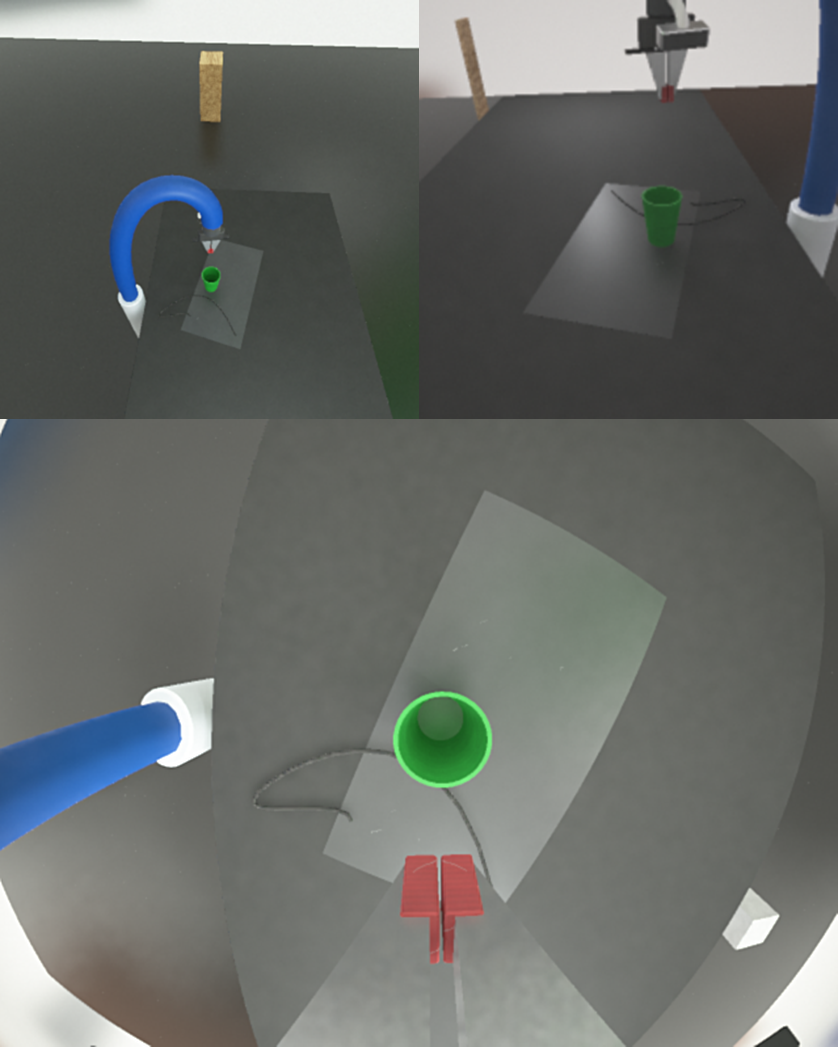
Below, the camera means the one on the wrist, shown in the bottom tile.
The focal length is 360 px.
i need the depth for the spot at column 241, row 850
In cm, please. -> Approximately 38.7 centimeters.
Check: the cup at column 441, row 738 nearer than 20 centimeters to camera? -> Nope.
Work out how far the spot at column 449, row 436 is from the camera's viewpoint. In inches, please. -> Approximately 10.9 inches.
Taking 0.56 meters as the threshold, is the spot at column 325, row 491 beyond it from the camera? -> Nope.
